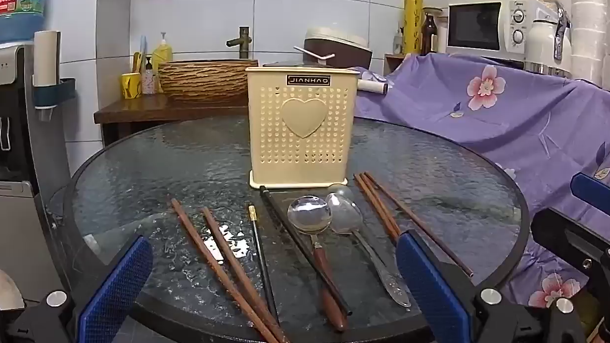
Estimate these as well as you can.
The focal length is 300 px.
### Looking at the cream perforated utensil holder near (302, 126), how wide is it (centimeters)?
Roughly 13.0 cm.

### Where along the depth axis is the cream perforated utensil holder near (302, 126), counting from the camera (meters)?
Maybe 0.378 m.

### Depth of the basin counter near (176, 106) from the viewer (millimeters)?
Depth: 969 mm.

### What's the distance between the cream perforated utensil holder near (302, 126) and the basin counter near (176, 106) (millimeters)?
Around 702 mm, point to point.

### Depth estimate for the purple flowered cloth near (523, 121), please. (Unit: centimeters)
Somewhere near 62.0 cm.

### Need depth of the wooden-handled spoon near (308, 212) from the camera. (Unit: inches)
It's roughly 12.0 in from the lens.

